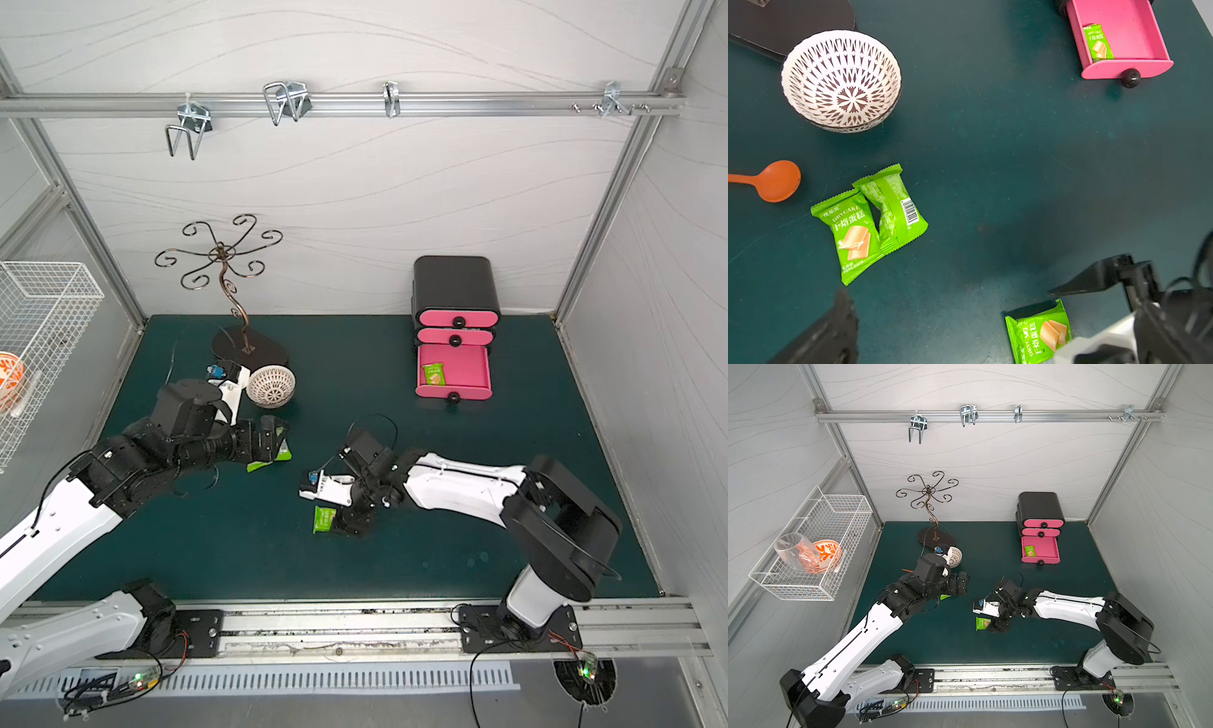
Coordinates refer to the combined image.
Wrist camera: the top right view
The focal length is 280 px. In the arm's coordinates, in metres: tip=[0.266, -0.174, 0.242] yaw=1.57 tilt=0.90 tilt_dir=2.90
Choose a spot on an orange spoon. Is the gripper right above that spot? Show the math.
Orange spoon: pixel (730, 179)
Going straight down, the gripper lands at: (936, 295)
Offset right in the picture ≈ -0.212 m
Offset up in the picture ≈ 0.102 m
Picture right, in the arm's axes = (cos(yaw), sin(yaw)) = (cos(1.57), sin(1.57)) = (0.001, 1.000)
Picture up, in the arm's axes = (-sin(yaw), cos(yaw)) = (-1.000, 0.001)
Move = offset right * picture right + offset up * picture up = -0.212 * (0.001, 1.000) + 0.102 * (-1.000, 0.001) = (-0.102, -0.212) m
New position = tip + move = (0.266, -0.174) + (-0.102, -0.212) = (0.164, -0.386) m
Distance to move = sqrt((-0.102)^2 + (-0.212)^2) = 0.235 m
Lined up (within 0.02 m)? 0.235 >= 0.02, so no
